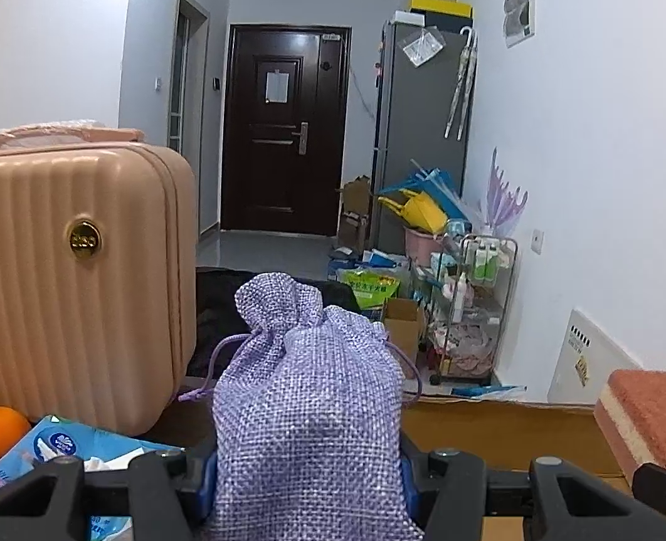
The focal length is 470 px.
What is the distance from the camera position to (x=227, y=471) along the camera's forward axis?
105mm

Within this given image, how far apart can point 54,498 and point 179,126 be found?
12.363 ft

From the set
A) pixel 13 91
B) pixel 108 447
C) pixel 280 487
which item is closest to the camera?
pixel 280 487

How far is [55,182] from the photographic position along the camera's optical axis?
27.4 centimetres

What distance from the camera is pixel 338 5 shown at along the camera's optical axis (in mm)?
4034

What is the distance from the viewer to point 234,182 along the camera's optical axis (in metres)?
4.576

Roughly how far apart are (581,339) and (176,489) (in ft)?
4.617

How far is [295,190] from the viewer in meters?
4.602

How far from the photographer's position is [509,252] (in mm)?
1854

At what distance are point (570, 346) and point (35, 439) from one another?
4.645ft

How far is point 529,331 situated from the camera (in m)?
1.670

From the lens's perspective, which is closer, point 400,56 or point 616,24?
point 616,24

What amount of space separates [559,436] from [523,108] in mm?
1864

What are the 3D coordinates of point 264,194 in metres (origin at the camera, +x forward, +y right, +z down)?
(4.613, -0.677, -0.768)

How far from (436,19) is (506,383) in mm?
2210

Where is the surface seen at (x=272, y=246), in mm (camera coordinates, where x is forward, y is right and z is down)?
(4269, -550, -226)

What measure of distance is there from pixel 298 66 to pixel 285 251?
1834 mm

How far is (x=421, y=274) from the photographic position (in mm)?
2447

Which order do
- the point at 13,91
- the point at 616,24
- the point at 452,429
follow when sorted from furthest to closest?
the point at 13,91
the point at 616,24
the point at 452,429

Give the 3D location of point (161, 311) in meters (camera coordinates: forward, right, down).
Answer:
(0.334, -0.128, 0.029)

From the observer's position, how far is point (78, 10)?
6.808ft

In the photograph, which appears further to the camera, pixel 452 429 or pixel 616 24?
pixel 616 24
